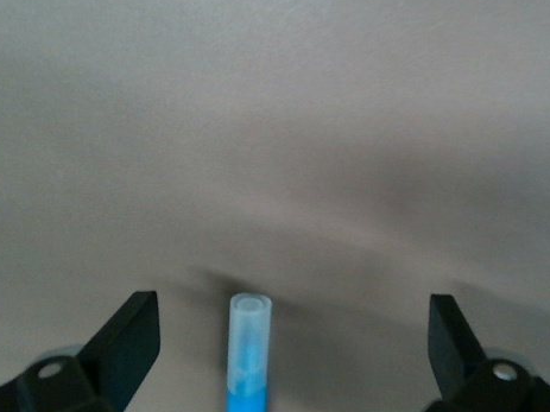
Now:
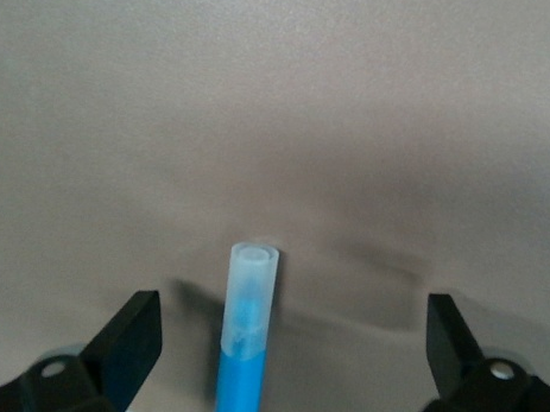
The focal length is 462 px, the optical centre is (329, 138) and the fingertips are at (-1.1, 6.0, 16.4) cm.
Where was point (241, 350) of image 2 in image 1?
[244, 389]
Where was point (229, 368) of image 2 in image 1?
[234, 402]
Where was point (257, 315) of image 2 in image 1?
[256, 357]
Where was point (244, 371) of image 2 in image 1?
[247, 403]
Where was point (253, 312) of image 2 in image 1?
[252, 356]
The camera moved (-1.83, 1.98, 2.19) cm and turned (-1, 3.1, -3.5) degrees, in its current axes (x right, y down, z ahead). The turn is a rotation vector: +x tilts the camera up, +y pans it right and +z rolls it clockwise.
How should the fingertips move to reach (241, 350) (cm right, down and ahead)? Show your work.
Match in image 1: (244, 389)
Lens distortion: small
Without the rotation = (244, 389) rotated by (1, -3.1, 3.5) degrees = (204, 375)
Shift in x = 204 − 241 = -37 px
Pixels from centre = 204 − 329 = -125 px
Depth = (focal length × move right − pixels from centre × move ahead) / shift = (462 × (-1.83) − (-125) × 2.19) / (-37) = (-845.46 − (-273.75)) / (-37) = -571.71 / (-37) = 15.5 cm
Right of the camera ≈ -3.0 cm
Down from the camera ≈ 7.2 cm
From the fingertips = (right, down, depth) − fingertips = (-3.0, 7.2, 15.5) − (-1.1, 6.0, 16.4) = (-1.9, 1.2, -0.9) cm
Is that point where the fingertips would close? maybe
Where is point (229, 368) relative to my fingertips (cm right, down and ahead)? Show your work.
Match in image 1: (234, 402)
Lens distortion: small
Without the rotation = (234, 402) rotated by (1, -3.1, 3.5) degrees = (193, 388)
Shift in x = 193 − 229 = -36 px
Pixels from centre = 193 − 329 = -136 px
Depth = (focal length × move right − pixels from centre × move ahead) / shift = (462 × (-1.83) − (-136) × 2.19) / (-36) = (-845.46 − (-297.84)) / (-36) = -547.62 / (-36) = 15.2 cm
Right of the camera = (x − centre x) × depth / focal length = (229 − 329) × 15.2 / 462 = -3.3 cm
Down from the camera = (y − centre y) × depth / focal length = (368 − 138) × 15.2 / 462 = 7.6 cm
From the fingertips = (right, down, depth) − fingertips = (-3.3, 7.6, 15.2) − (-1.1, 6.0, 16.4) = (-2.2, 1.6, -1.2) cm
Is that point where the fingertips would close? maybe
